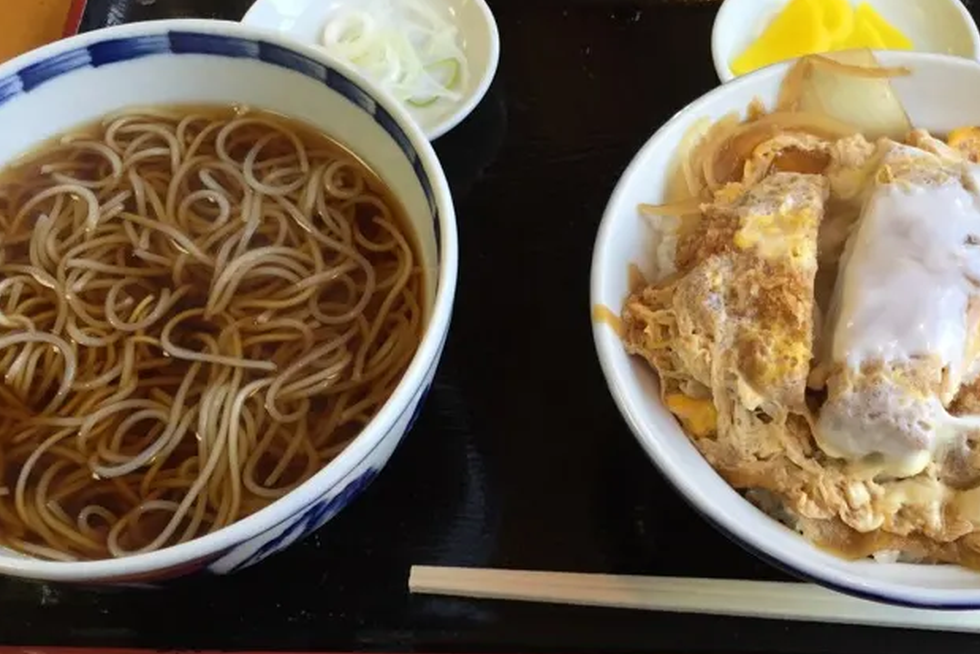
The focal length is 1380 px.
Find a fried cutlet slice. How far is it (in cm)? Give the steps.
Location: (933, 312)
Edge pixels: (888, 474), (971, 163)
Apparent span = √((971 − 888)² + (474 − 163)²) = 322 px
True span ≈ 7.8 cm
Distance from the camera = focal length × true span / apparent span = 1380 × 7.8 / 322 = 33.4 cm
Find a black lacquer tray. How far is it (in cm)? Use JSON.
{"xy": [539, 365], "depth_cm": 40.5}
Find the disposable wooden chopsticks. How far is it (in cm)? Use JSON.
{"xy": [808, 604], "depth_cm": 35.6}
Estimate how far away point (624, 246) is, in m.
0.369
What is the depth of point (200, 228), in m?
0.401
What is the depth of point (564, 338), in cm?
41.0
